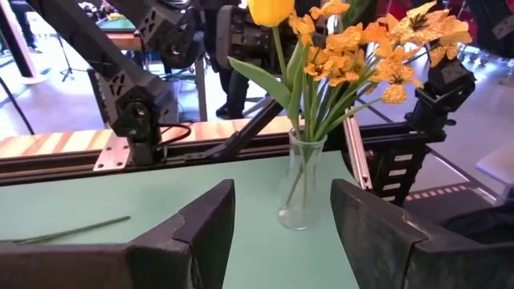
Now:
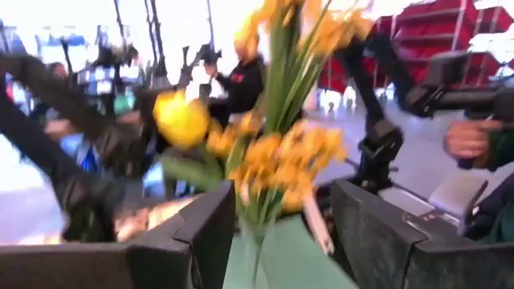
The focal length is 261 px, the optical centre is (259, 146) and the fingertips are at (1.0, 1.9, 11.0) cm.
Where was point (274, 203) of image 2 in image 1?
[333, 120]
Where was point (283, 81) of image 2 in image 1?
out of view
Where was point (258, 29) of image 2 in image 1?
out of view
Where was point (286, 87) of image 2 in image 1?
out of view
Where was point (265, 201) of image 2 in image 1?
[323, 117]
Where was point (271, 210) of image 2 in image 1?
[328, 126]
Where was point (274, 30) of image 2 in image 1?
out of view
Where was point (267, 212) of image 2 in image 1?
[325, 127]
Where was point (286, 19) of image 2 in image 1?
out of view
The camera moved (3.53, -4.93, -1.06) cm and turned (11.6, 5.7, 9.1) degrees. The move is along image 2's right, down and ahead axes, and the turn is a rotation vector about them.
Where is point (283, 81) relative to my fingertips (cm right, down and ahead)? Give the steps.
Same point in image 1: out of view, so can't triangulate
Estimated depth: about 22.8 cm
Right of the camera = (x - centre x) * depth / focal length = (283 - 259) * 22.8 / 261 = 2.1 cm
Down from the camera = (y - centre y) * depth / focal length = (81 - 146) * 22.8 / 261 = -5.7 cm
From the fingertips = (right, down, depth) - fingertips = (2.1, -5.7, 22.8) - (1.0, 1.9, 11.0) = (1.1, -7.6, 11.8) cm
Is that point where the fingertips would close? no
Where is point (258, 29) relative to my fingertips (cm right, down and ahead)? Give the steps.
Same point in image 1: out of view, so can't triangulate
Estimated depth: about 22.6 cm
Right of the camera: about -0.1 cm
Down from the camera: about -10.3 cm
From the fingertips = (right, down, depth) - fingertips = (-0.1, -10.3, 22.6) - (1.0, 1.9, 11.0) = (-1.1, -12.2, 11.6) cm
Is that point where the fingertips would close? no
